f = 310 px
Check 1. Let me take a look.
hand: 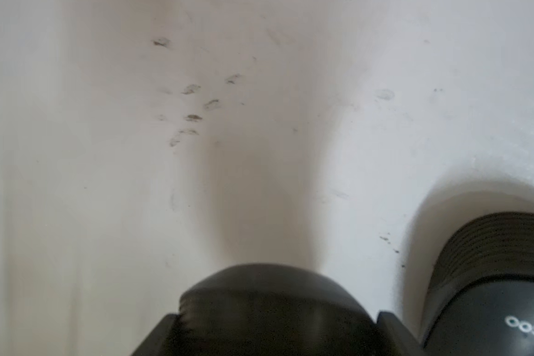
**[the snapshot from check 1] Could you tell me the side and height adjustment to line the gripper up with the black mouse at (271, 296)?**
The offset is 0.0 in to the left and 0.9 in up.

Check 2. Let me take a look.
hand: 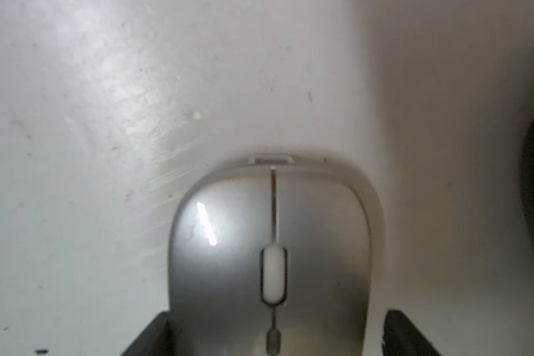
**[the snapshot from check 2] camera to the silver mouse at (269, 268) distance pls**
About 3.1 in from the camera.

